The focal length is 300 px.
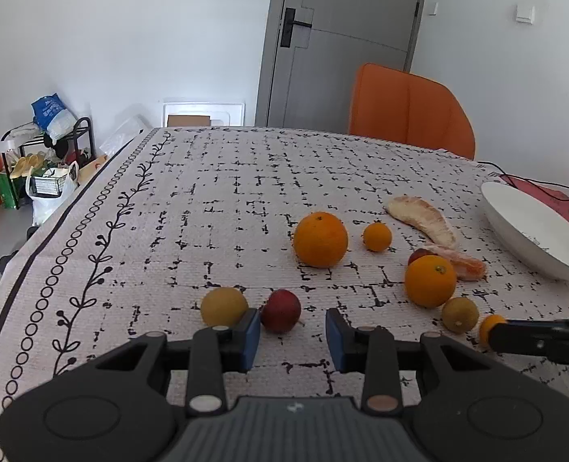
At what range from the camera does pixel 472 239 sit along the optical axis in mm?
290

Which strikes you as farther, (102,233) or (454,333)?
(102,233)

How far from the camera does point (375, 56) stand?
1518 millimetres

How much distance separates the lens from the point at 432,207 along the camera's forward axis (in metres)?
0.296

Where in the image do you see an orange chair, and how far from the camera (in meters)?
(408,109), 0.807 meters

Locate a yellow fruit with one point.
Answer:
(223, 307)

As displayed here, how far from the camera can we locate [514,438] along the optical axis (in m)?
0.036

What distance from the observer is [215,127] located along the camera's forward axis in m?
0.493

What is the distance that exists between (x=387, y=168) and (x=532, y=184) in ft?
1.775

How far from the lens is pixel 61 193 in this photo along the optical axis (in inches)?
48.02

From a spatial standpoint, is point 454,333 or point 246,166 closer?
point 454,333

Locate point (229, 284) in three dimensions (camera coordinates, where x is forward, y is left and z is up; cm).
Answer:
(19.8, 3.6, -3.6)

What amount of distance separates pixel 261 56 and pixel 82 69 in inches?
41.68

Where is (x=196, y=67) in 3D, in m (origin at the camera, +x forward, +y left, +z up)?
(1.441, 0.487, 0.898)

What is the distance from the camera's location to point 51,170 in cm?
121.5

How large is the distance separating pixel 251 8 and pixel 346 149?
137.9 cm

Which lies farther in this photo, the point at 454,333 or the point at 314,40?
the point at 314,40

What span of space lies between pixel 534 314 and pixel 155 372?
0.961ft

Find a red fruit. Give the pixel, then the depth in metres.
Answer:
(280, 310), 0.163 metres

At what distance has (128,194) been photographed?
280mm
